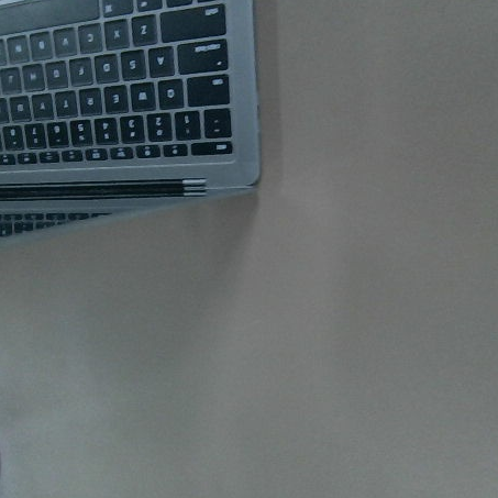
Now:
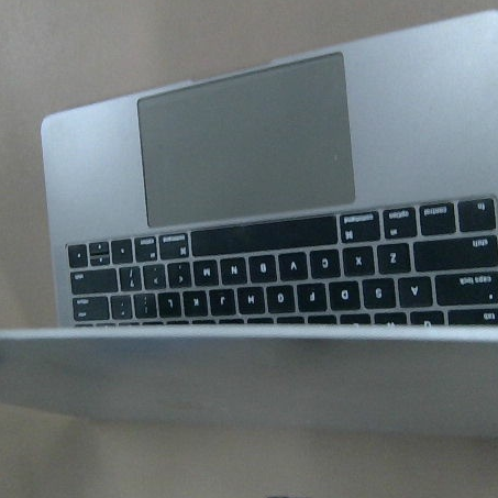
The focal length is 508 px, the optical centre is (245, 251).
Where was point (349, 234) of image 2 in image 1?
[108, 8]
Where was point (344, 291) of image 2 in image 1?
[106, 64]
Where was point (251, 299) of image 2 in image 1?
[33, 76]
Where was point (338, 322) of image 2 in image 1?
[102, 95]
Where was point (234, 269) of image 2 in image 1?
[18, 48]
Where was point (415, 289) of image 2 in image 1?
[161, 59]
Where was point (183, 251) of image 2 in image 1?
out of view
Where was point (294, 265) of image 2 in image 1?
[66, 41]
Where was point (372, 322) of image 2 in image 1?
[128, 93]
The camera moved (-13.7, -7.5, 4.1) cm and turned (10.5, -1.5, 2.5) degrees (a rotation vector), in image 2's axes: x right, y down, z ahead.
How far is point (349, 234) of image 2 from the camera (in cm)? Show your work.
In image 1: (108, 8)
Lens distortion: small
Corrected for the turn = (108, 8) rotated by (-10.5, 1.5, -2.5) degrees = (123, 121)
Parallax in x = 123 - 349 = -226 px
Pixels from centre = 123 - 245 = -122 px
Depth = (focal length · move right - pixels from centre · move ahead) / parallax = (508 · (-13.7) - (-122) · 4.1) / (-226) = (-6959.6 - (-500.2)) / (-226) = -6459.4 / (-226) = 28.6 cm
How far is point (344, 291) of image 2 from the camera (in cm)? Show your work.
In image 1: (106, 64)
Lens distortion: small
Corrected for the turn = (106, 64) rotated by (-10.5, 1.5, -2.5) degrees = (121, 170)
Parallax in x = 121 - 344 = -223 px
Pixels from centre = 121 - 245 = -124 px
Depth = (focal length · move right - pixels from centre · move ahead) / parallax = (508 · (-13.7) - (-124) · 4.1) / (-223) = (-6959.6 - (-508.4)) / (-223) = -6451.2 / (-223) = 28.9 cm
